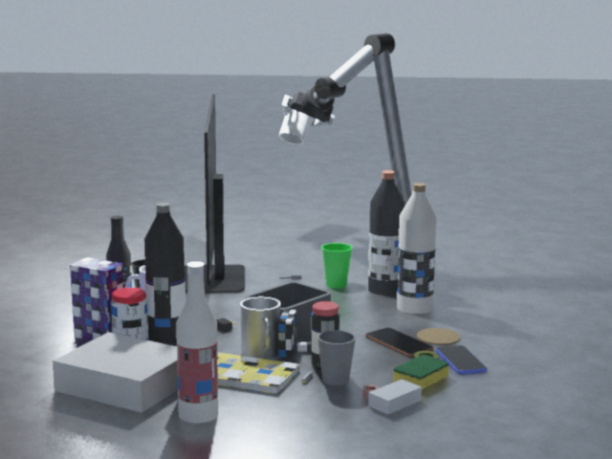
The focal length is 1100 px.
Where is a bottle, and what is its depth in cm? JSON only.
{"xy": [197, 353], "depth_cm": 204.1}
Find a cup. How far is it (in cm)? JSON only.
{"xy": [336, 356], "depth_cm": 222.6}
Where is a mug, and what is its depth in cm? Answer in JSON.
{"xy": [295, 127], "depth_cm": 309.2}
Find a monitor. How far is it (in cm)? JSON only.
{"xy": [221, 273], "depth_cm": 288.0}
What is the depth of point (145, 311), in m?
2.435
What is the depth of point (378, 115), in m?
5.459
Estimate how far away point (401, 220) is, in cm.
264.1
